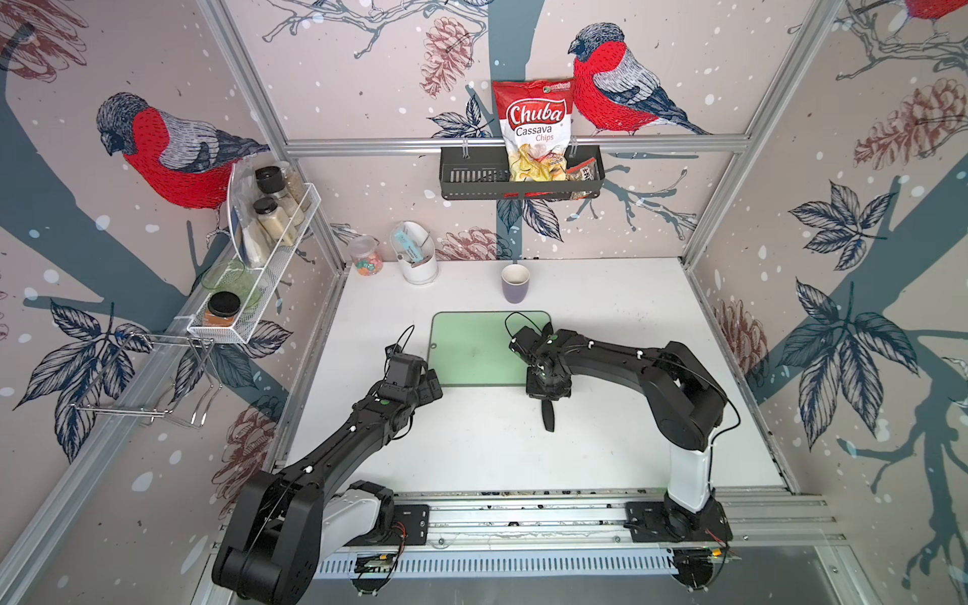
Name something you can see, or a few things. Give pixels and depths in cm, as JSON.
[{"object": "small dark snack packet", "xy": [589, 170], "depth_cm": 87.6}, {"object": "glass jar with candies", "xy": [366, 253], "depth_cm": 114.8}, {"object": "teal packet in holder", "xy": [413, 250], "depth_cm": 106.1}]
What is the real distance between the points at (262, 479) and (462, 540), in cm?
45.7
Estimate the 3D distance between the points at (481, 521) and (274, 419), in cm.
57.3
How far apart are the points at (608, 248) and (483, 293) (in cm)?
46.8
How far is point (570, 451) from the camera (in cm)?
85.2
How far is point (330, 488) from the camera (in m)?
0.471
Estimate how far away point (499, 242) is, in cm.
123.2
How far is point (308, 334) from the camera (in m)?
1.110
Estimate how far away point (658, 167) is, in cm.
104.8
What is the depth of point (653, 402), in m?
0.508
